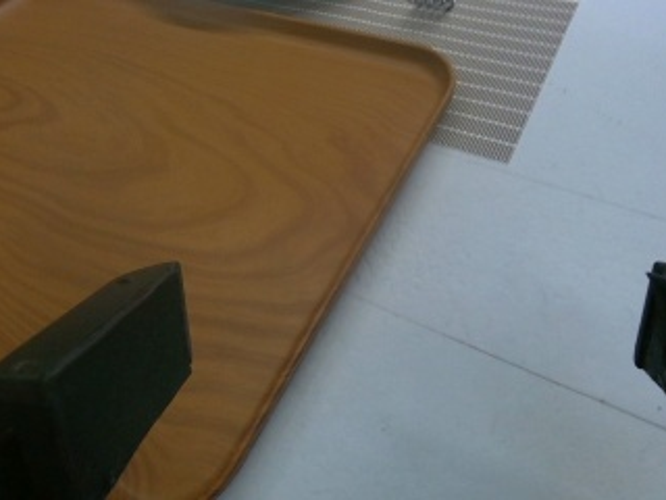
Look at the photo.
The depth at the surface at (x=379, y=155) is 23.3 cm.
Of the surface at (x=629, y=109) and the surface at (x=219, y=338), the camera is farther from the surface at (x=629, y=109).
distance from the surface at (x=338, y=171) to the surface at (x=402, y=228) is roughly 4.6 cm
The surface at (x=55, y=161) is more remote from the camera than the surface at (x=136, y=417) by 19.4 cm.
